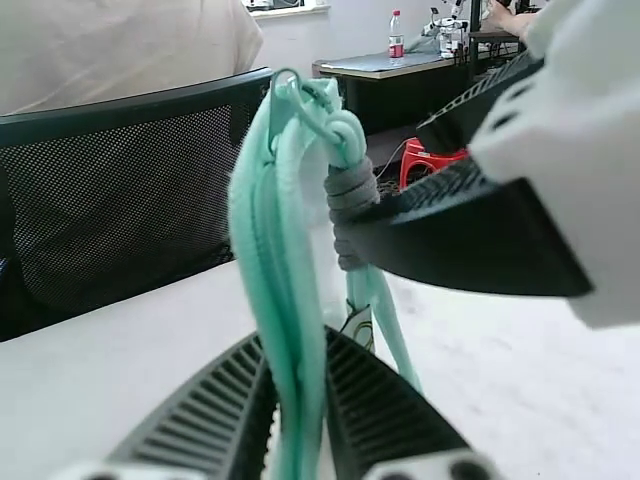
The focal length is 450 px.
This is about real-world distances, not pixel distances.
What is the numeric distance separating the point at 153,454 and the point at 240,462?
0.053ft

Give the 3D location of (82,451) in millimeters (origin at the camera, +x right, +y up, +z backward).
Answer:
(-165, -144, -313)

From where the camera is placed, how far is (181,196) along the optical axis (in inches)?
24.19

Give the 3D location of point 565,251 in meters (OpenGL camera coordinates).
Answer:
(0.044, -0.002, -0.081)

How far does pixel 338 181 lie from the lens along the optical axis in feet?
0.410

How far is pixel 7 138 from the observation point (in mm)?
477

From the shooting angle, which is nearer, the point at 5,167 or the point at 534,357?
the point at 534,357

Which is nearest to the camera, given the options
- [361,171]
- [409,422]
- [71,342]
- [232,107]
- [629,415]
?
[409,422]

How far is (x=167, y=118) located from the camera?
0.549m

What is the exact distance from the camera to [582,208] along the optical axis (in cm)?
7.6

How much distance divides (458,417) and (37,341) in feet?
1.253

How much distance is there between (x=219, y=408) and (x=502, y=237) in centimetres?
6.7

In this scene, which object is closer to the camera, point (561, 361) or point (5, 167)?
point (561, 361)

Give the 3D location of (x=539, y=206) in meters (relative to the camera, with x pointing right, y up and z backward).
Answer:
(0.038, 0.006, -0.079)

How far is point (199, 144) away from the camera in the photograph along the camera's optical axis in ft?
1.957

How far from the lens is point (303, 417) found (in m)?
0.109

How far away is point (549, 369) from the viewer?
0.301m

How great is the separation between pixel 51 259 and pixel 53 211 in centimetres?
6.7

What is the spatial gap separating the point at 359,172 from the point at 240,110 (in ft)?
1.722

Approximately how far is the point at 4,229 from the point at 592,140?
1.981 ft

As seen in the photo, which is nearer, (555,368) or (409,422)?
(409,422)

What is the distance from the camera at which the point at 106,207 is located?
0.557 metres

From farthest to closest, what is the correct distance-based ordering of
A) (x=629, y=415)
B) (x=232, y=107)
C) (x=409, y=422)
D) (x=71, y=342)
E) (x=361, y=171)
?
(x=232, y=107)
(x=71, y=342)
(x=629, y=415)
(x=361, y=171)
(x=409, y=422)
